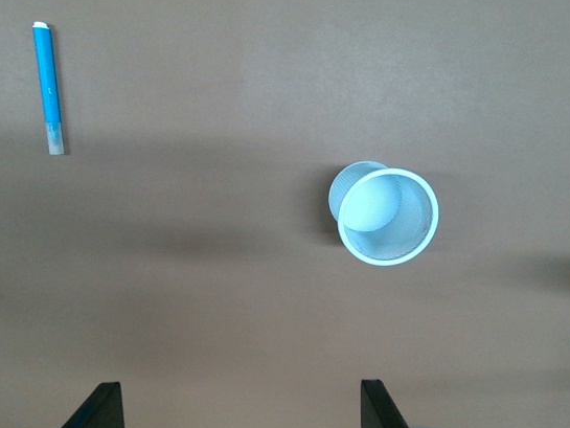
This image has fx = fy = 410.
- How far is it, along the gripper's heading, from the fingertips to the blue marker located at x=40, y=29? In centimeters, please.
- 27 cm ahead.
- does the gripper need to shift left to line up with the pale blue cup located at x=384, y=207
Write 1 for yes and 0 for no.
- 0
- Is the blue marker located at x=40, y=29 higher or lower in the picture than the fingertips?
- In the picture, the blue marker located at x=40, y=29 appears higher than the fingertips.
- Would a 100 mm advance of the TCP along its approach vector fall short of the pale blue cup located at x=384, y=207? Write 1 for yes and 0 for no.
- 1
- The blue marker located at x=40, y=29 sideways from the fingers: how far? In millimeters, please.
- It's 218 mm left.
